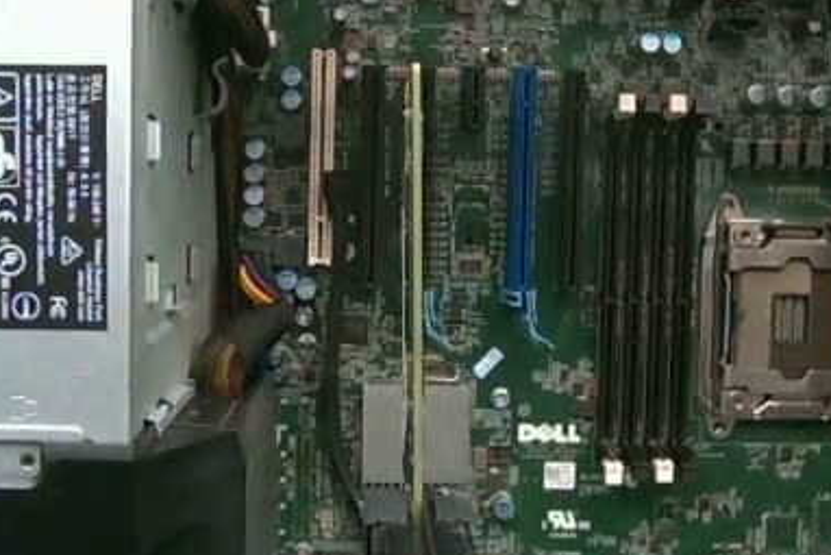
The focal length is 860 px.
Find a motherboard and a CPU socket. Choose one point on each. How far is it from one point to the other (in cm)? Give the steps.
Motherboard: at (703, 318), depth ≈ 35.7 cm
CPU socket: at (790, 288), depth ≈ 35.5 cm
Gap across the image ≈ 3.8 cm
Depth gap = 35.7 - 35.5 = 0.2 cm
Straight-line distance = √(gap across the image² + depth gap²) = √(3.8² + 0.2²) = 3.8 cm
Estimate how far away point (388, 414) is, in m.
0.348
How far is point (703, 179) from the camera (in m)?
0.357
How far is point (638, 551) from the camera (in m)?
0.362
